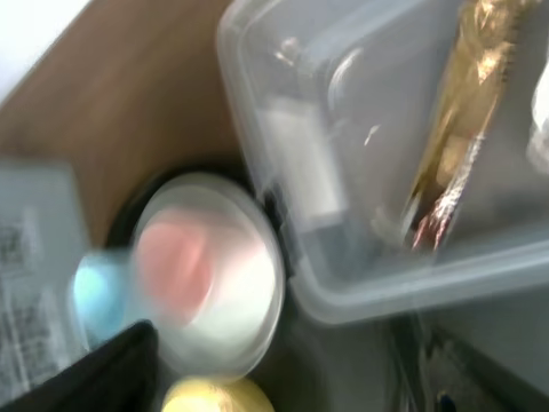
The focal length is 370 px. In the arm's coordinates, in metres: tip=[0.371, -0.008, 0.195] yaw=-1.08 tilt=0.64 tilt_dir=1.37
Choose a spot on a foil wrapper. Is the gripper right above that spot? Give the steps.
Foil wrapper: at (479, 61)
Where the gripper would land: (392, 268)
Gap right in the image ≈ 0.033 m
Gap up in the image ≈ 0.119 m
Image right, in the arm's axes = (cos(yaw), sin(yaw)) = (cos(-1.08), sin(-1.08)) = (0.471, -0.882)
Image up, in the arm's axes = (-sin(yaw), cos(yaw)) = (0.882, 0.471)
Move = gap right × image right + gap up × image up = 0.033 × (0.471, -0.882) + 0.119 × (0.882, 0.471) = (0.121, 0.027) m
Target = tip + move = (0.371, -0.008) + (0.121, 0.027) = (0.492, 0.019) m
Length of the move = √(0.121² + 0.027²) = 0.124 m
Lined up (within 0.02 m)? 0.124 ≥ 0.02, so no
